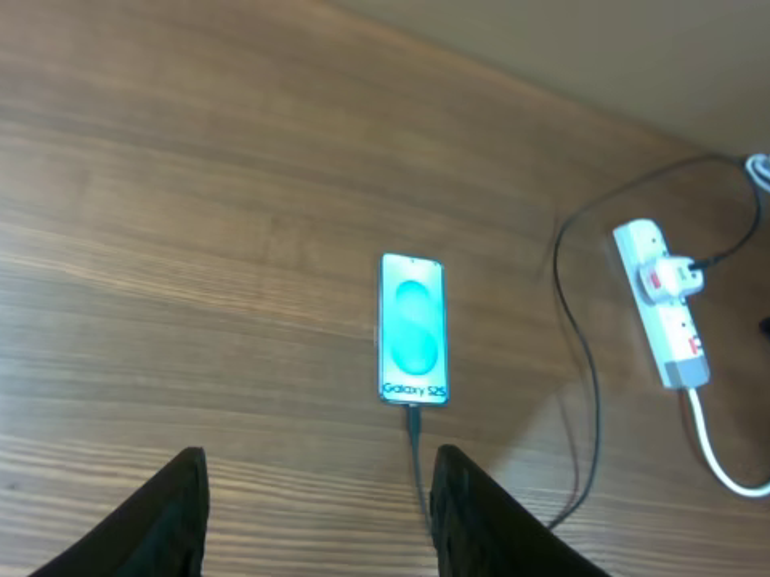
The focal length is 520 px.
gripper to the phone: go left or go right?
Answer:
Confirmed: right.
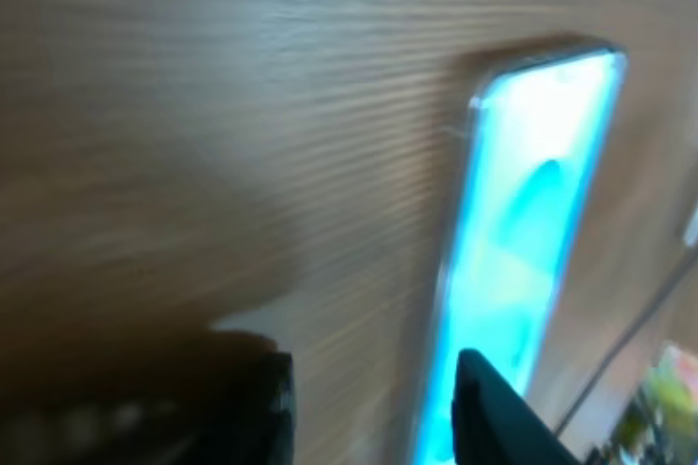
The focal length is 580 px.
gripper to the phone at pixel [542, 103]: go left or go right?
Answer:
Confirmed: right.
